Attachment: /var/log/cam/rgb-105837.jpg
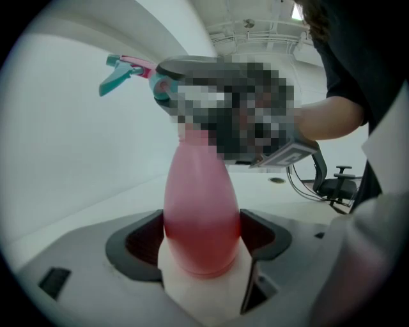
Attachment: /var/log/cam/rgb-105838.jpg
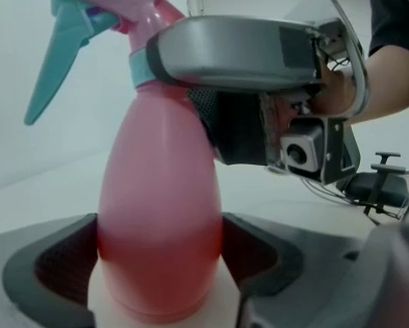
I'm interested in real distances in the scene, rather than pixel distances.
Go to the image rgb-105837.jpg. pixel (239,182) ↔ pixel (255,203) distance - 13 centimeters
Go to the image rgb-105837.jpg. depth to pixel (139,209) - 20 centimeters
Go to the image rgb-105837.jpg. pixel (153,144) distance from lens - 44 centimeters
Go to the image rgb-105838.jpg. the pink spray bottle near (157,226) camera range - 8 centimeters
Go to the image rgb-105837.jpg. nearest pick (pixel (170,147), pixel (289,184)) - pixel (289,184)
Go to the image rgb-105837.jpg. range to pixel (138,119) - 35 centimeters
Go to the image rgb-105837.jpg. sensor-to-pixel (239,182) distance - 32 centimeters
